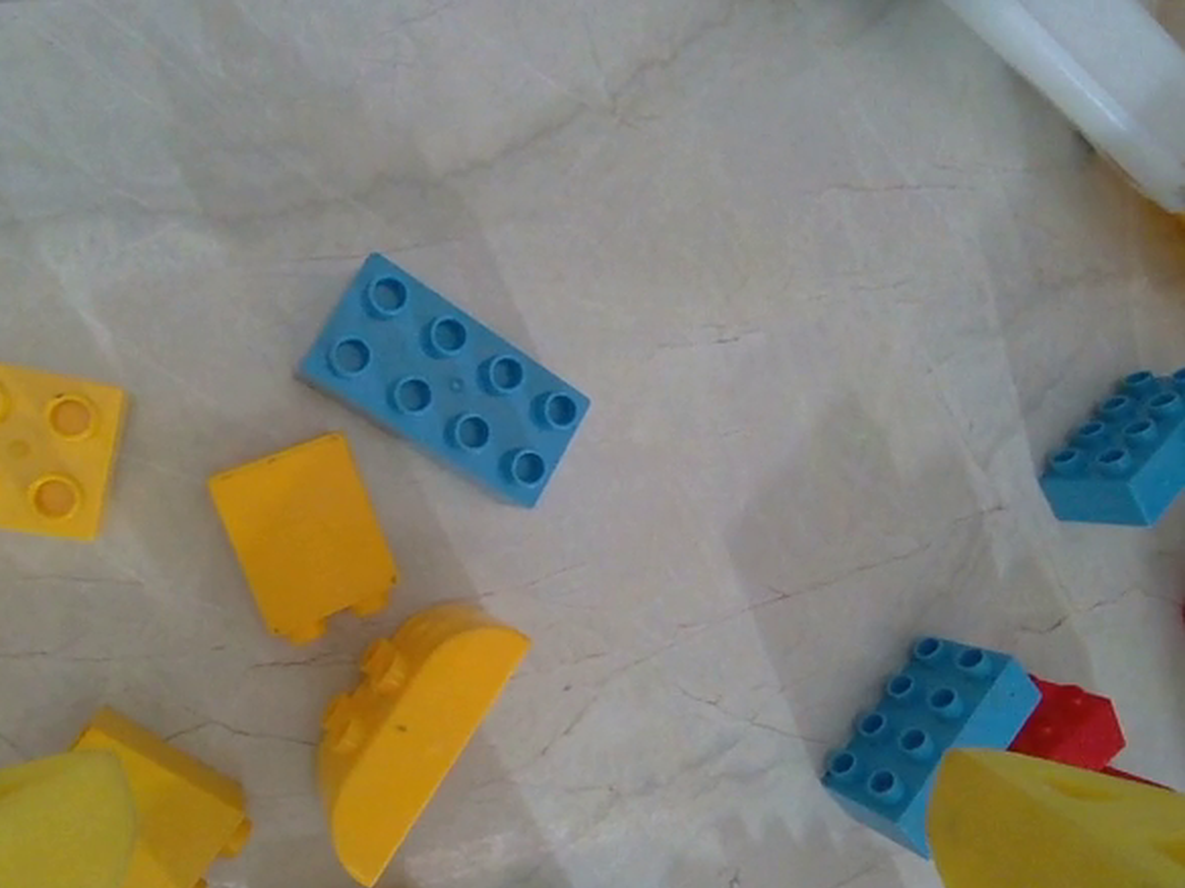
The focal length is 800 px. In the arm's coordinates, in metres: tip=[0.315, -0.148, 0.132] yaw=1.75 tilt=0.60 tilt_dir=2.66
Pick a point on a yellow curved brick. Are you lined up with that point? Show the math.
Yellow curved brick: at (409, 712)
Spot straight below the gripper: (349, 636)
Gap right in the picture ≈ 0.007 m
Gap up in the picture ≈ -0.011 m
Picture right, in the arm's axes = (cos(yaw), sin(yaw)) = (cos(1.75), sin(1.75)) = (-0.178, 0.984)
Picture up, in the arm's axes = (-sin(yaw), cos(yaw)) = (-0.984, -0.178)
Move = gap right × picture right + gap up × picture up = 0.007 × (-0.178, 0.984) + (-0.011) × (-0.984, -0.178) = (0.010, 0.009) m
Target = tip + move = (0.315, -0.148) + (0.010, 0.009) = (0.325, -0.139) m
Length of the move = √(0.010² + 0.009²) = 0.013 m
Lined up (within 0.02 m)? 0.013 < 0.02, so yes
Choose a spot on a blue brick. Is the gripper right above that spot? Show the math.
Blue brick: at (446, 378)
Spot straight below the gripper: (349, 636)
Gap right in the picture ≈ 0.018 m
Gap up in the picture ≈ 0.062 m
Picture right, in the arm's axes = (cos(yaw), sin(yaw)) = (cos(1.75), sin(1.75)) = (-0.178, 0.984)
Picture up, in the arm's axes = (-sin(yaw), cos(yaw)) = (-0.984, -0.178)
Move = gap right × picture right + gap up × picture up = 0.018 × (-0.178, 0.984) + 0.062 × (-0.984, -0.178) = (-0.064, 0.007) m
Target = tip + move = (0.315, -0.148) + (-0.064, 0.007) = (0.251, -0.141) m
Length of the move = √((-0.064)² + 0.007²) = 0.064 m
Lined up (within 0.02 m)? 0.064 ≥ 0.02, so no
